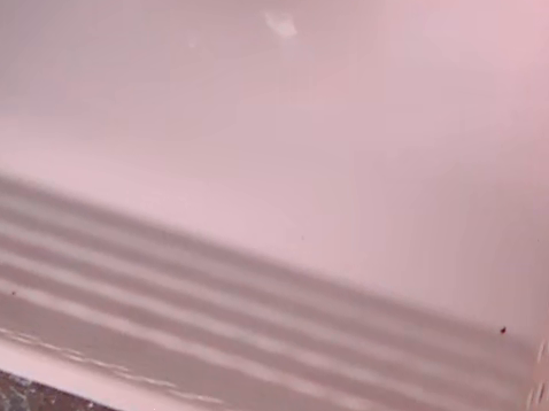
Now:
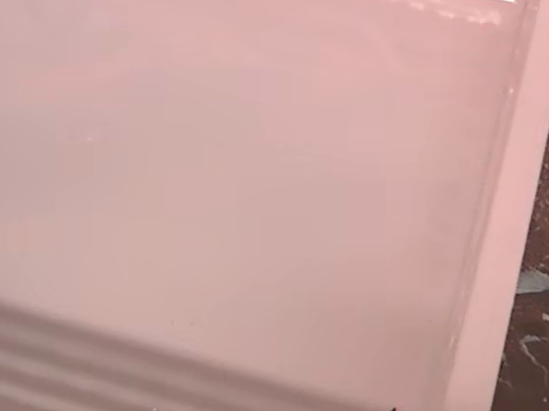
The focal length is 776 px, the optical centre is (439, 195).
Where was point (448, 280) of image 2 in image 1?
out of view
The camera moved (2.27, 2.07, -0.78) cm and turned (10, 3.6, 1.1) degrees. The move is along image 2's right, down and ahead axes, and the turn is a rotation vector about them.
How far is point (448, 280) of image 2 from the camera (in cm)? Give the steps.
In image 1: out of view, so can't triangulate
Depth by eye ≈ 28.9 cm
